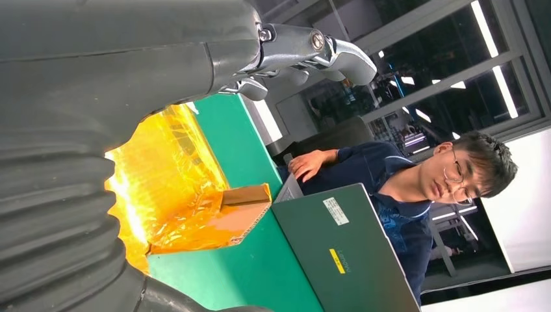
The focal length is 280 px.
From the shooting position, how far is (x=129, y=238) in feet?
1.07

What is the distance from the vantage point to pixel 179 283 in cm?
37.6
